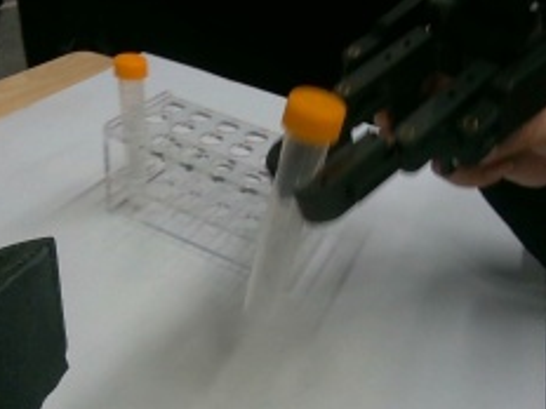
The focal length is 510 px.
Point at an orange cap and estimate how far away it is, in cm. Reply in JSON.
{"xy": [316, 106], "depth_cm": 17.5}
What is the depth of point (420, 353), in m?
0.33
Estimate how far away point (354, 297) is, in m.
0.36
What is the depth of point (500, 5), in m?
0.20
